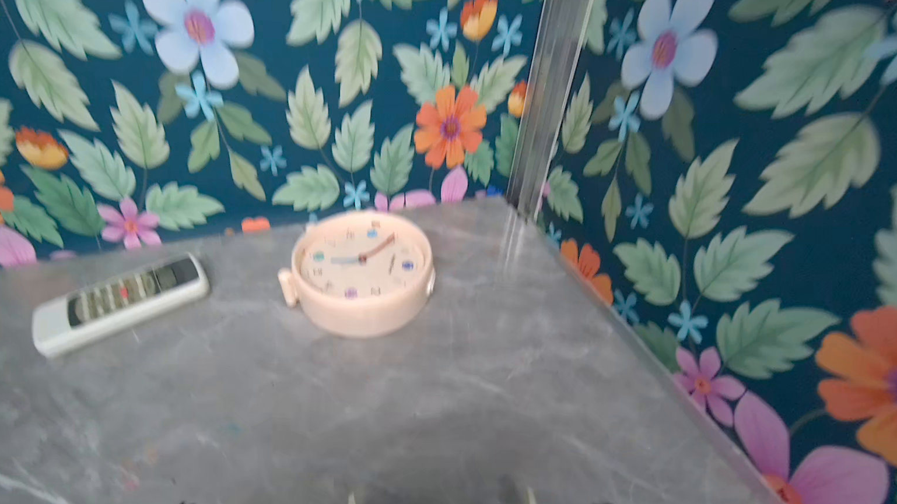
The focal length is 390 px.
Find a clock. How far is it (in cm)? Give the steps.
Location: (360, 274)
Opposite edges: (300, 236), (422, 308)
Size in pixels = sqrt((422 - 300)**2 + (308 - 236)**2) = 142 px
True size ~ 12.9 cm
Distance from the camera = focal length * true size / size in pixels = 390 * 12.9 / 142 = 35.4 cm
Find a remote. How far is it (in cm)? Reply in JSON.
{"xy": [121, 303], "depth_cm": 33.6}
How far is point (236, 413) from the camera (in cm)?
27.9
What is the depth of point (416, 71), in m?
0.415
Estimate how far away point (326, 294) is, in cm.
31.8
